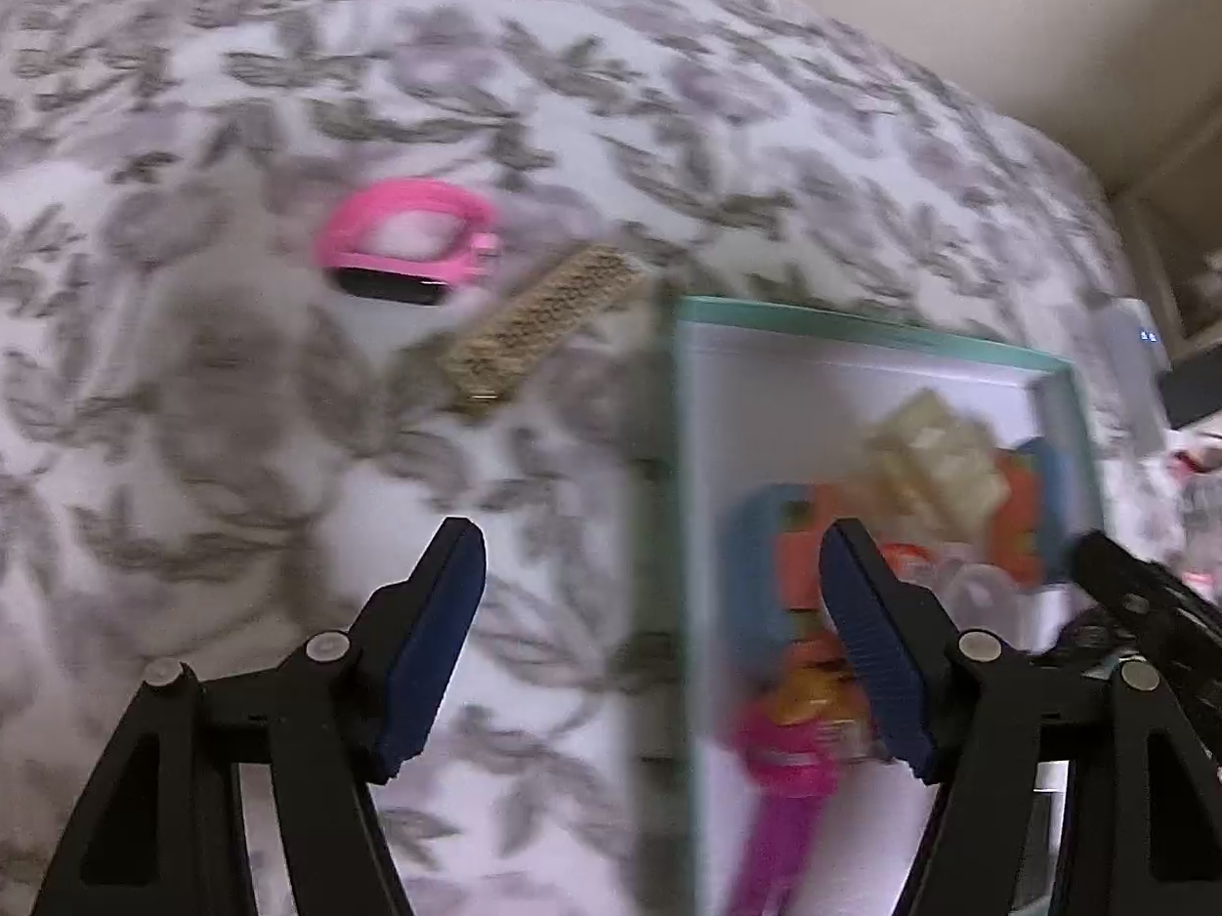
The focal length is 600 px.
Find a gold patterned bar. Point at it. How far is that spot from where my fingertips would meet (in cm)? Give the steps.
Where the fingertips would meet: at (646, 529), depth ≈ 13.1 cm
Gold patterned bar: at (544, 328), depth ≈ 20.0 cm
Ahead = object depth - fingertip depth = 20.0 - 13.1 = 6.9 cm
Right of the fingertips ≈ -3.5 cm
Down from the fingertips ≈ -5.0 cm
Distance = √(ahead² + right² + down²) = √(6.9² + (-3.5)² + (-5.0)²) = 9.2 cm
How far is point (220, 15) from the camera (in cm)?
23.1
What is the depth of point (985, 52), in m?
0.393
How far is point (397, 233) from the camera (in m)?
0.213
